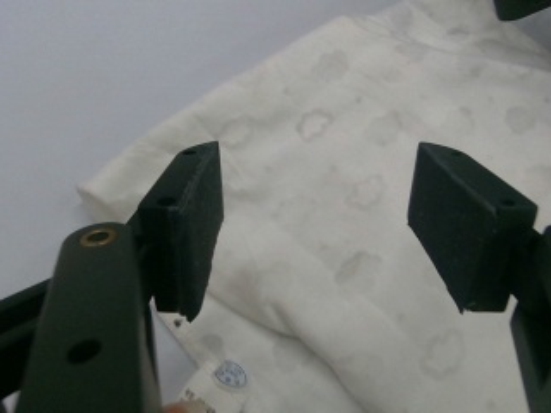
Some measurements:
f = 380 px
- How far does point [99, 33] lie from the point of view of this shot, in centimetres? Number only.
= 21.4
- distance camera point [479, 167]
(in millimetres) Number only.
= 93
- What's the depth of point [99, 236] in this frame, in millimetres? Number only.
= 80
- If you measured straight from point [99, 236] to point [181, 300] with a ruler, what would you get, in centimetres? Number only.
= 2.2
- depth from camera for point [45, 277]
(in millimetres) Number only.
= 147
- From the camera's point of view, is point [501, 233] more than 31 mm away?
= Yes.
